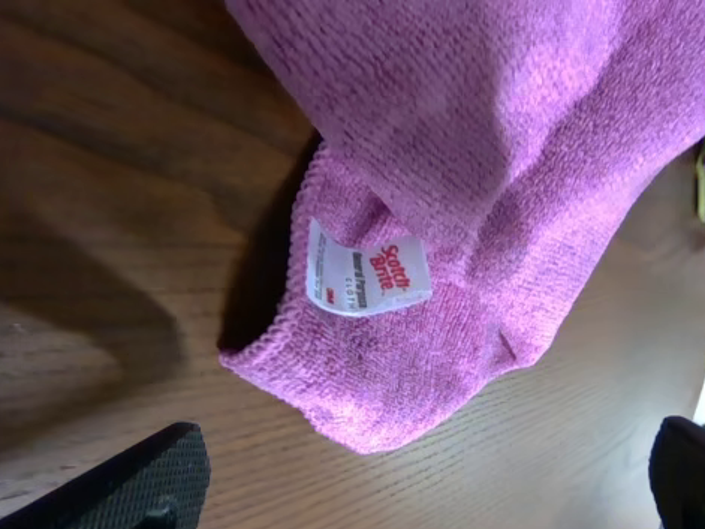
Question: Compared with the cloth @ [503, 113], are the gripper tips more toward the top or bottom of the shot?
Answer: The gripper tips are closer to the bottom edge than the cloth @ [503, 113].

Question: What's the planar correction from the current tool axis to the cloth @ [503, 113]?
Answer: It's 2.1 cm right and 5.5 cm up.

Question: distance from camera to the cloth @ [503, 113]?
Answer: The depth is 11.5 cm.

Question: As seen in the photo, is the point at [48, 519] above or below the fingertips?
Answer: The point at [48, 519] appears below the fingertips in the photo.

